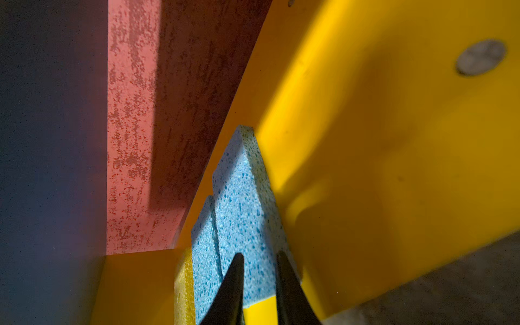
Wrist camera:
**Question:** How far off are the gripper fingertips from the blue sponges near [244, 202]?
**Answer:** roughly 4 centimeters

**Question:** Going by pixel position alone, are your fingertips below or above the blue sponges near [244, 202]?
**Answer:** below

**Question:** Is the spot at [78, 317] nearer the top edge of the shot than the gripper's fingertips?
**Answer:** no

